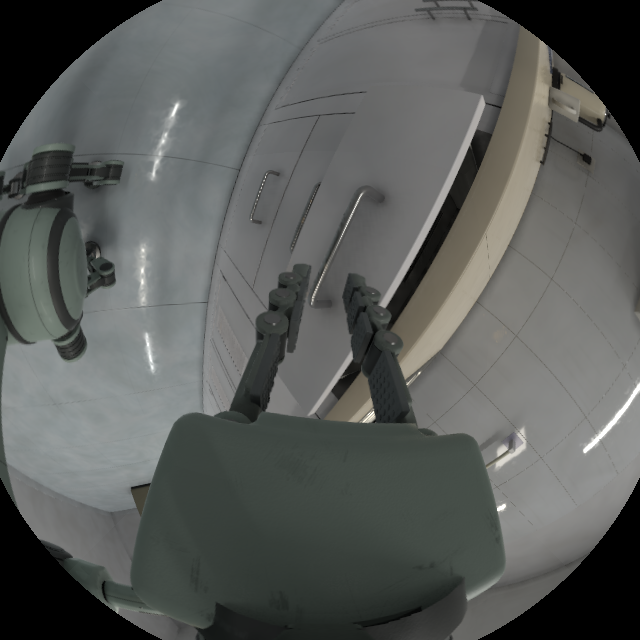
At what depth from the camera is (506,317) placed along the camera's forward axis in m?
0.563

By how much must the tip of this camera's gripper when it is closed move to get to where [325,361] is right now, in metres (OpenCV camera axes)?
(0.002, 0.073, 0.132)

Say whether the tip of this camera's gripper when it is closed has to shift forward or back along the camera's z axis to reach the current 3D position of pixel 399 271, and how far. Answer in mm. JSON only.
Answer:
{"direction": "forward", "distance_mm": 49}

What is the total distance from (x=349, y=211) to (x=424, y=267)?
0.529 m

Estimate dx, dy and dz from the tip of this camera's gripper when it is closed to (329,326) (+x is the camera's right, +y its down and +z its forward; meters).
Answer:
(0.007, 0.027, 0.122)

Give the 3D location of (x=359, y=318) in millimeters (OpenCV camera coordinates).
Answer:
(21, -1, 115)

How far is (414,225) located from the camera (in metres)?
0.178

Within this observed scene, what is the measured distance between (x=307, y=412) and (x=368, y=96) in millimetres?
485

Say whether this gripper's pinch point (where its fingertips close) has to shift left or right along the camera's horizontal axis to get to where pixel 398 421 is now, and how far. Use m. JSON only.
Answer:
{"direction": "right", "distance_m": 0.024}

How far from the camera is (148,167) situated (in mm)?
414

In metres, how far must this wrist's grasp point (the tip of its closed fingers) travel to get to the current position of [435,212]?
0.137

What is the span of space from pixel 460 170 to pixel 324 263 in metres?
0.345

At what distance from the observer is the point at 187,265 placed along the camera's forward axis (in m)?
0.751

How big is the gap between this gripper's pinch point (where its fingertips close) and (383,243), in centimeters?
10.2

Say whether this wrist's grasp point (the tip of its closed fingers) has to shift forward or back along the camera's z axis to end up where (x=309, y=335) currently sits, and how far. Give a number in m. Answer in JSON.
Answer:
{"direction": "forward", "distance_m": 0.151}

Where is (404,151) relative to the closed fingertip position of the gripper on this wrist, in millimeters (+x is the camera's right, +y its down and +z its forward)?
(85, -161, 19)

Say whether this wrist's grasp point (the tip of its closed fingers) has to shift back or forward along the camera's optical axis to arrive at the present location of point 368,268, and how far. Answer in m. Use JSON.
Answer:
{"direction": "forward", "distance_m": 0.073}

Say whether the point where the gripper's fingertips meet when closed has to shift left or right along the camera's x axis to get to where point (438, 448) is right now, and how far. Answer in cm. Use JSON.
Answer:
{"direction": "right", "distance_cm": 2.4}

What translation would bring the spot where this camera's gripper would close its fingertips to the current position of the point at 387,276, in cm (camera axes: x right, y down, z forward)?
(6.3, -2.5, 5.8)

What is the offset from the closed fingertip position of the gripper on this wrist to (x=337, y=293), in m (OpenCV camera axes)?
(0.016, -0.013, 0.108)
